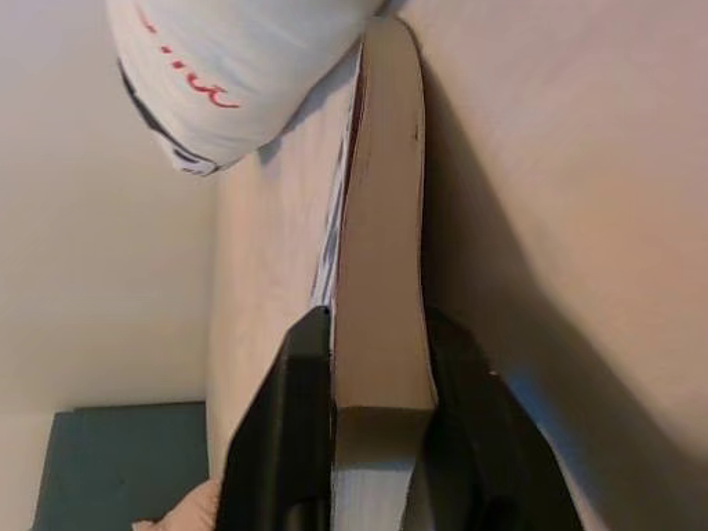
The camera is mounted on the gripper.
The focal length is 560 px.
Give the depth of point column 210, row 106 relative to the camera.
(A) 11.3 in (B) 7.3 in
(A) 11.3 in
Range to point column 342, row 317?
(A) 6.8 in (B) 3.3 in
(B) 3.3 in
Depth reading at point column 382, row 355?
(A) 1.6 in (B) 3.2 in
(B) 3.2 in
What is the depth value of point column 421, row 323?
(A) 3.3 in (B) 5.5 in
(A) 3.3 in
What's the camera's distance to point column 602, row 370?
(A) 5.9 in (B) 3.3 in (C) 10.4 in (D) 1.9 in
(B) 3.3 in
How far does point column 406, row 371 lie from the point of view of this shot?
(A) 3.1 in (B) 2.0 in (C) 1.2 in (D) 0.8 in
(A) 3.1 in
